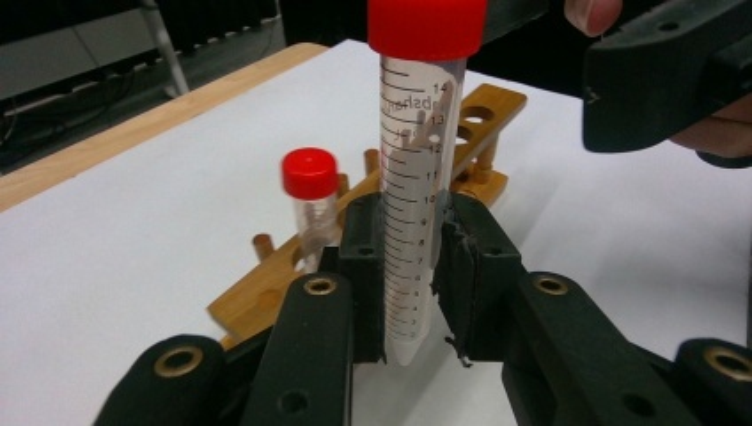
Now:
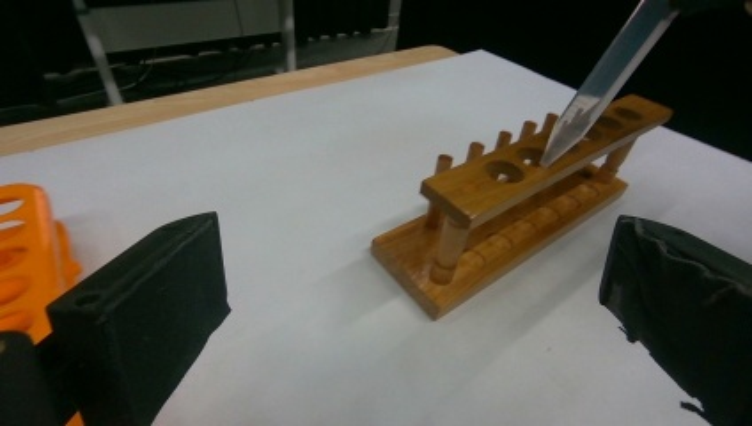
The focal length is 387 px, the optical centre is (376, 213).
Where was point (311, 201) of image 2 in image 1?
[146, 304]
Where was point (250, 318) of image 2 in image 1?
out of view
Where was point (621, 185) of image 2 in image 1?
[501, 179]
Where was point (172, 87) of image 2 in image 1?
[50, 136]
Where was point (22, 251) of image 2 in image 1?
out of view
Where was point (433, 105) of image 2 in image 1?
[296, 126]
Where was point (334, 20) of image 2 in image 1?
[217, 20]
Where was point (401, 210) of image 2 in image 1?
hidden
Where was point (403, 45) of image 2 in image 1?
[291, 34]
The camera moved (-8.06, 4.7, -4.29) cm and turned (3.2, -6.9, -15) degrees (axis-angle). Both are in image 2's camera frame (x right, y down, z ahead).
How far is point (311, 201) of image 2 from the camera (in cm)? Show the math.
Same point in image 1: (146, 304)
Lens distortion: small
Without the rotation = (146, 304) rotated by (-3.2, 6.9, 15) degrees = (186, 266)
Parallax in x = 186 − 311 = -125 px
Pixels from centre = 186 − 376 = -190 px
Depth = (focal length × move right − pixels from centre × move ahead) / parallax = (387 × (-8.06) − (-190) × (-4.29)) / (-125) = (-3119.22 − 815.1) / (-125) = -3934.32 / (-125) = 31.5 cm
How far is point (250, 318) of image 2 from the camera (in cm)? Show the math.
Same point in image 1: out of view, so can't triangulate
Depth ≈ 22.6 cm
